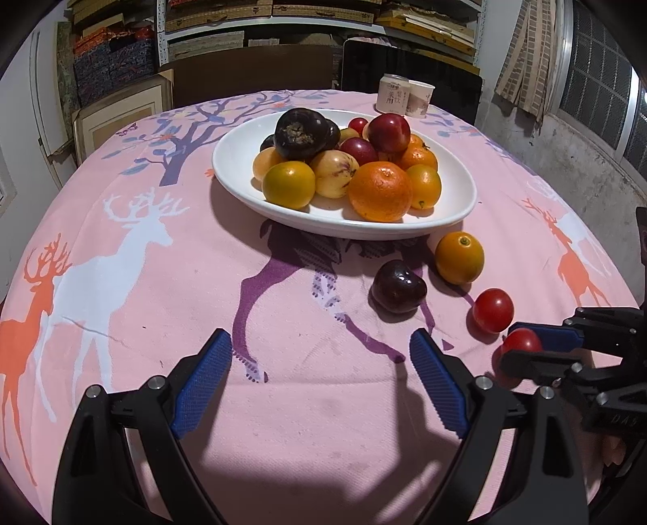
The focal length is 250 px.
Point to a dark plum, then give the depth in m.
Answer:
(398,287), 0.135 m

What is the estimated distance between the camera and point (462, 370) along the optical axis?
0.251 ft

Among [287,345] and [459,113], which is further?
[459,113]

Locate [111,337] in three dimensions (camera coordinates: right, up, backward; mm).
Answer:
(-131, -45, -111)

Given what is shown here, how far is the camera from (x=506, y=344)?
0.377ft

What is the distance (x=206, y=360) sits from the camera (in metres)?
0.09

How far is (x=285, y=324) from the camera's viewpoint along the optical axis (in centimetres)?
13.7

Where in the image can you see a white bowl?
(231, 162)

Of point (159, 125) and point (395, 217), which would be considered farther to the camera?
point (159, 125)

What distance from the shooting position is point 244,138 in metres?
0.24

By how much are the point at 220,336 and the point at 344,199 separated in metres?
0.14

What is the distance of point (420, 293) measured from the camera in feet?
0.45

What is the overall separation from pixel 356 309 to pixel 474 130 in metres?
0.55

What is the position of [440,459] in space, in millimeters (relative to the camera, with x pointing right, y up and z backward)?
(62, -99, -87)

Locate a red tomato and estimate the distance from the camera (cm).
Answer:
(493, 310), 12.6 cm

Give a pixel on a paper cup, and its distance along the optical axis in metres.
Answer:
[421,98], 0.416 metres

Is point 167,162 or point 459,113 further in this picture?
point 459,113

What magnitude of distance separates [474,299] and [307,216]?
0.433 ft

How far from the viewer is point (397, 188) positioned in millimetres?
156

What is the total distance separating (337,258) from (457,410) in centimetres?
12.6

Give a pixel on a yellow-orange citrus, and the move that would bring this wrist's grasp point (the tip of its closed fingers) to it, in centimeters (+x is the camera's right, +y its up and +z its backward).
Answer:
[460, 257], offset (9.0, 4.0, -1.1)

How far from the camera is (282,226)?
18.8 cm
